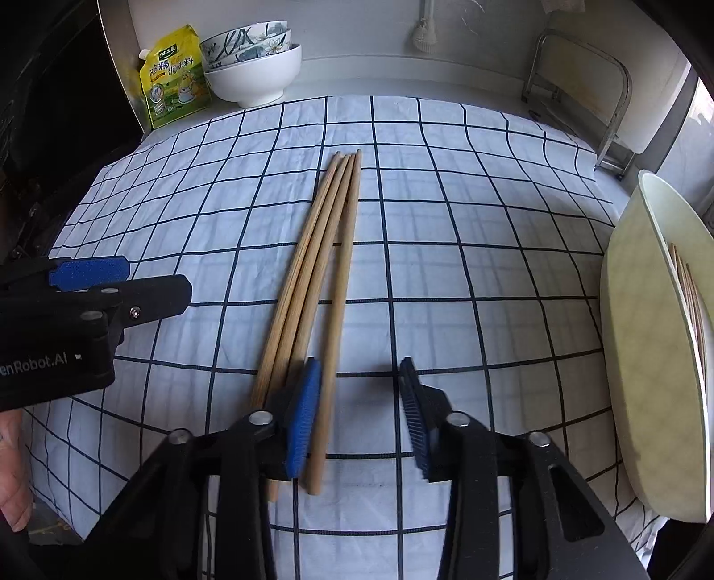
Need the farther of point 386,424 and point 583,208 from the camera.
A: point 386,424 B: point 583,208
B

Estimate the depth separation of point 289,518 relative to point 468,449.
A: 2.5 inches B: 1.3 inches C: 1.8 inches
B

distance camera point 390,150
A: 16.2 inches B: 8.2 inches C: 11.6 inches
B

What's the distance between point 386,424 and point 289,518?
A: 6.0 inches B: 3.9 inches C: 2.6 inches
C

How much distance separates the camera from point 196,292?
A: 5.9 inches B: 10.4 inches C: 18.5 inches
A

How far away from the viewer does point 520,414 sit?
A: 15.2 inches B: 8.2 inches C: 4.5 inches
C

